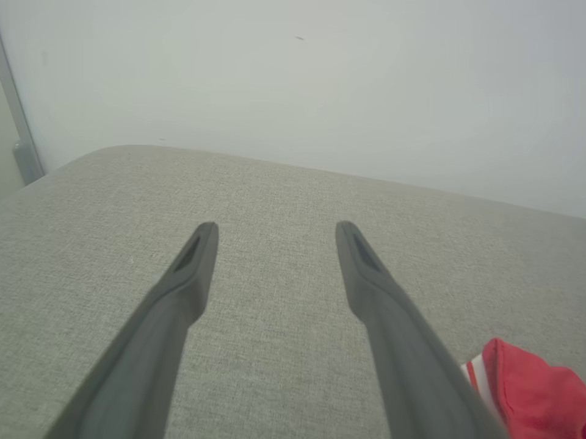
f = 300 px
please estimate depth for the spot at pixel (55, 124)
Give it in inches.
26.9 inches
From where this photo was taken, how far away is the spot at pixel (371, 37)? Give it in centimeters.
49.1 centimeters
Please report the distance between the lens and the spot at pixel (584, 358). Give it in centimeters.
22.5 centimeters
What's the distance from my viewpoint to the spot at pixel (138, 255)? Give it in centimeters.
25.7 centimeters
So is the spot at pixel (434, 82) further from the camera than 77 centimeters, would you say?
no
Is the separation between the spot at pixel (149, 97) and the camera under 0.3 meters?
no
